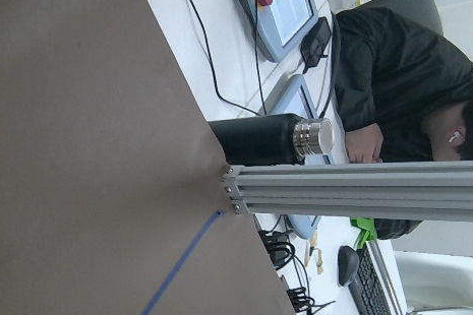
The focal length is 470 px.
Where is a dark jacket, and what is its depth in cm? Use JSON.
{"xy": [399, 72], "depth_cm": 119.1}
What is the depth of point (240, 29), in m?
0.848
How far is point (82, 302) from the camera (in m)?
0.476
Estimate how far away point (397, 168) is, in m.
0.505
